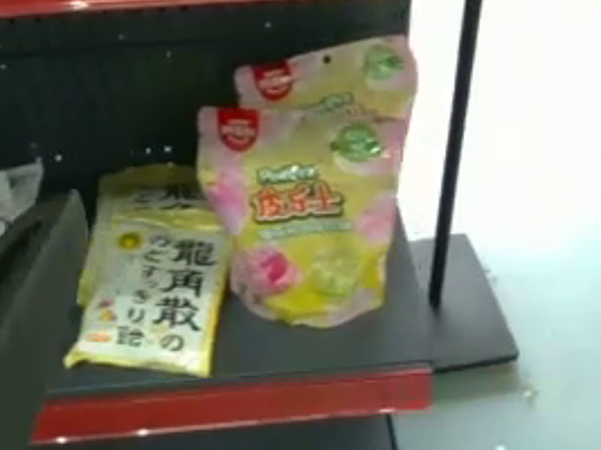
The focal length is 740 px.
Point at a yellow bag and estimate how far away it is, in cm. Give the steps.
Position in the image: (149, 277)
Edge pixels: (100, 279), (222, 297)
Span in pixels = √((222 − 100)² + (297 − 279)²) = 123 px
Actual span ≈ 11.8 cm
Depth = focal length × actual span / span in pixels = 740 × 11.8 / 123 = 71.0 cm
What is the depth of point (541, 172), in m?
1.51
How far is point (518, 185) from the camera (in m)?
1.49
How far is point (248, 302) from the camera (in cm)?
70.8
